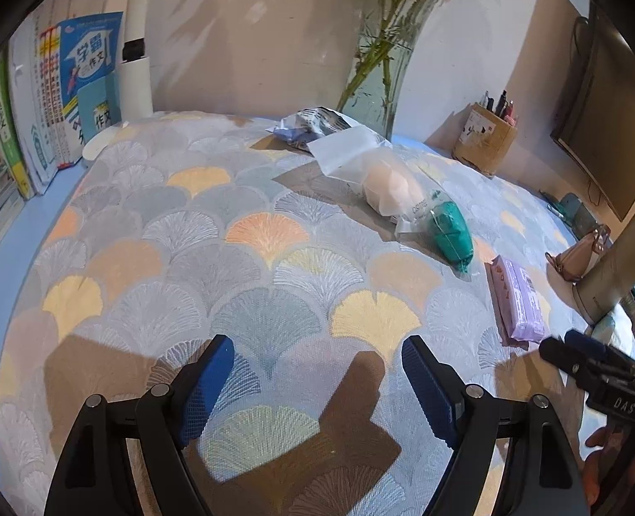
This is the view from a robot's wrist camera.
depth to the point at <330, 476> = 8.4 cm
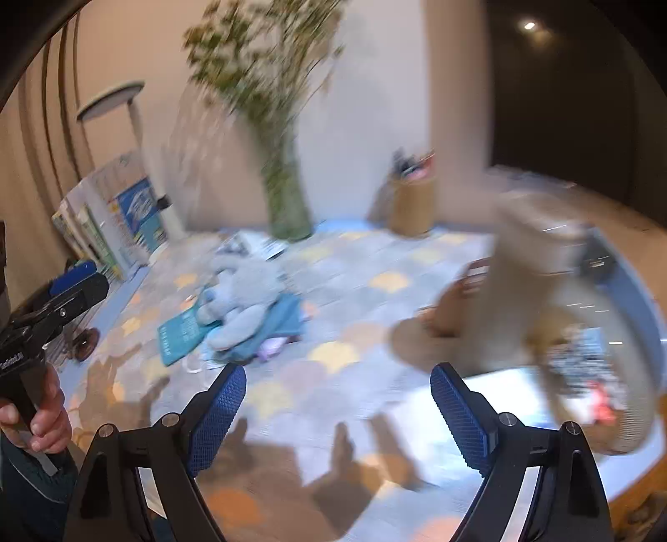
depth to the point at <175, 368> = 30.4 cm
